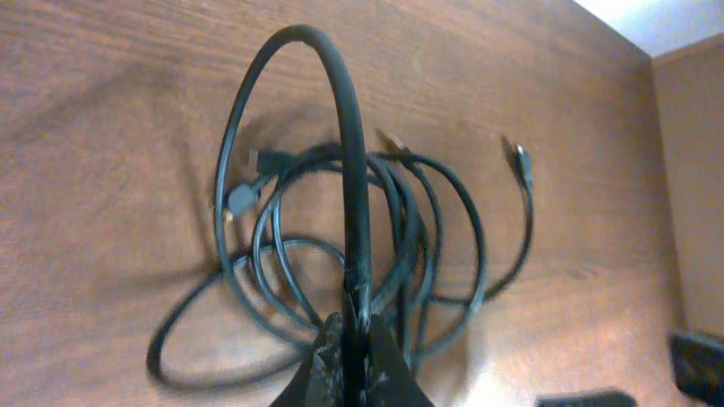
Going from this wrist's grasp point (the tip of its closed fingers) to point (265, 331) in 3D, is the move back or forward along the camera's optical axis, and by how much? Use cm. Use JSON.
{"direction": "forward", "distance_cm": 13.7}

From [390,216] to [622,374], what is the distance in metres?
0.486

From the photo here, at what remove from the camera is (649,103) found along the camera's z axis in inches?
28.67

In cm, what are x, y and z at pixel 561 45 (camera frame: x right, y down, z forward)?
(28.6, -22.8, 52.4)

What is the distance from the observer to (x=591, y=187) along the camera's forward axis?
1.732 ft

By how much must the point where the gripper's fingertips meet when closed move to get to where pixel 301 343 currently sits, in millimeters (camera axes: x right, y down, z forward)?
(-40, 59, 149)

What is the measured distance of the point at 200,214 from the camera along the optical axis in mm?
218

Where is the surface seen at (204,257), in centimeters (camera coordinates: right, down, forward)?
(-9.4, 3.1, 21.7)

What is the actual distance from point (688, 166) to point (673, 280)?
22.8 centimetres

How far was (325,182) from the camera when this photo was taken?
270 mm

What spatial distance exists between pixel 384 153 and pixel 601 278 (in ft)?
1.340

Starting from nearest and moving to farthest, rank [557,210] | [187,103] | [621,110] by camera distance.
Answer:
[187,103], [557,210], [621,110]

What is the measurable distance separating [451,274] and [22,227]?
29.9cm

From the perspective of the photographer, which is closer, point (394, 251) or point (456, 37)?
point (394, 251)

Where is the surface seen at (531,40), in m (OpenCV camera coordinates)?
(0.219, -0.213, 0.473)

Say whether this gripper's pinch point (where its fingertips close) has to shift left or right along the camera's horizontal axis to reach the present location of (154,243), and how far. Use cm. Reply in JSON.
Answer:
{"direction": "left", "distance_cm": 11.5}

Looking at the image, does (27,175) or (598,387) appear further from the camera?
(598,387)

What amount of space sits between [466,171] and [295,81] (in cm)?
19.1

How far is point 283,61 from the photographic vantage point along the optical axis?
0.262 meters

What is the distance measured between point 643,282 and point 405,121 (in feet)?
1.804

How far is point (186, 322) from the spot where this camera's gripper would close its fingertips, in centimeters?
15.3

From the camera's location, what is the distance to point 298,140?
261 mm

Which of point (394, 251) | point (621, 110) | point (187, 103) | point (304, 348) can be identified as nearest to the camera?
point (187, 103)

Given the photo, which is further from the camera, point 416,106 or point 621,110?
point 621,110

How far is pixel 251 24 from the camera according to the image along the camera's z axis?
9.85 inches

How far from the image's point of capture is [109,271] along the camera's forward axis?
0.189 metres

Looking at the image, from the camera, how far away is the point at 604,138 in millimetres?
577
